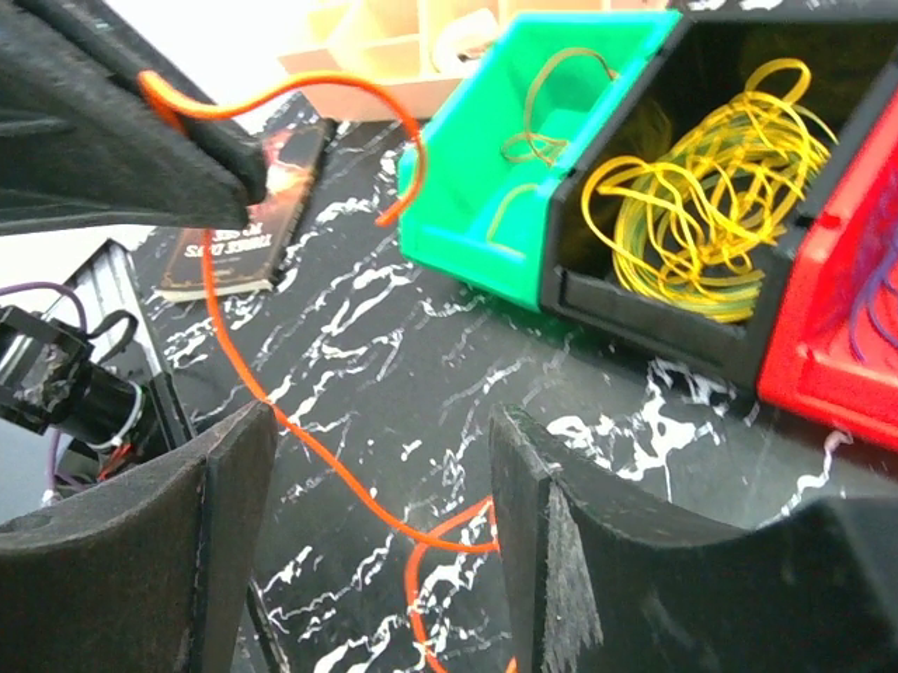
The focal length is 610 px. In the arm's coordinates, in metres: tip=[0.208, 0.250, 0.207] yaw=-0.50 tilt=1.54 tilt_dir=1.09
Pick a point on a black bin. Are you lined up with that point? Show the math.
Black bin: pixel (860, 45)
Spot straight below the gripper: (595, 600)
Error right in the picture ≈ 0.190 m
Error up in the picture ≈ 0.203 m
Picture right, in the arm's axes = (cos(yaw), sin(yaw)) = (cos(-0.50), sin(-0.50)) = (0.878, -0.479)
Picture up, in the arm's axes = (-sin(yaw), cos(yaw)) = (0.479, 0.878)
Move = error right × picture right + error up × picture up = 0.190 × (0.878, -0.479) + 0.203 × (0.479, 0.878) = (0.264, 0.087) m
New position = tip + move = (0.208, 0.250) + (0.264, 0.087) = (0.472, 0.337) m
Length of the move = √(0.264² + 0.087²) = 0.278 m
Lined up (within 0.02 m)? 0.278 ≥ 0.02, so no
